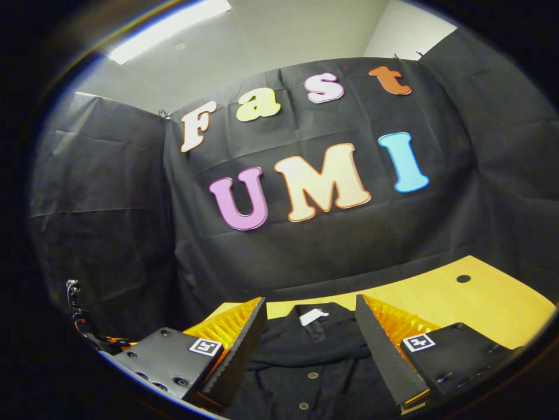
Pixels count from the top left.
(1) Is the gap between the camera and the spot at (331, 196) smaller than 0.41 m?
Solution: No.
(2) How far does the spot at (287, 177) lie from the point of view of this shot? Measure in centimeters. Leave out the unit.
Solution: 83
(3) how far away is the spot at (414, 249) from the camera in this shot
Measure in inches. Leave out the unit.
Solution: 27
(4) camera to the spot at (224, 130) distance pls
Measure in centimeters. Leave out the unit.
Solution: 94
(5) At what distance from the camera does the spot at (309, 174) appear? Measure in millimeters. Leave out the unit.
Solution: 800
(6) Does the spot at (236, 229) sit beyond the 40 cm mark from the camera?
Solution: Yes.
